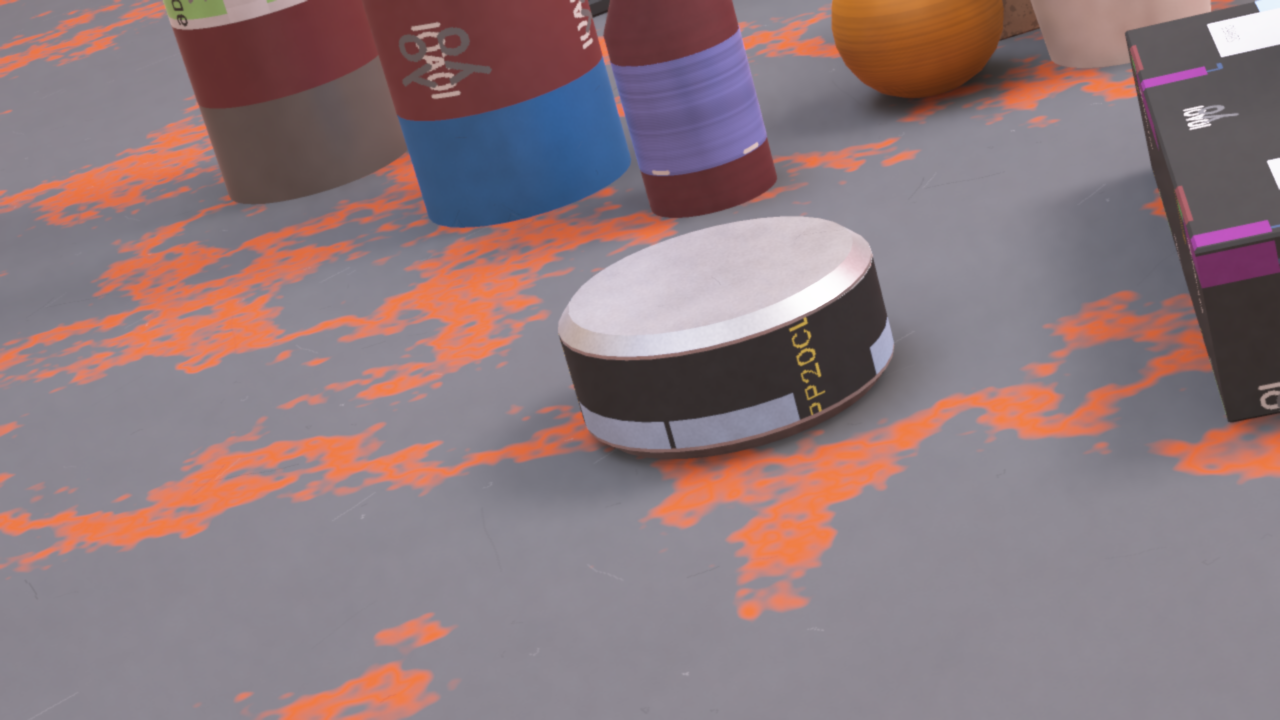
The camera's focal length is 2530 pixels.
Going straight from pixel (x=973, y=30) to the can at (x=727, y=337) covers 0.271 m.
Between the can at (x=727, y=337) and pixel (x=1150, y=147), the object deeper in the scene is pixel (x=1150, y=147).
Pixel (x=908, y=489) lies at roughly 0.595 m from the camera.
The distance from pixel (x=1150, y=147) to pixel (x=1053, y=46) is 0.159 m.
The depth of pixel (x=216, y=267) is 0.923 m.
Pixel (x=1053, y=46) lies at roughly 0.878 m from the camera.
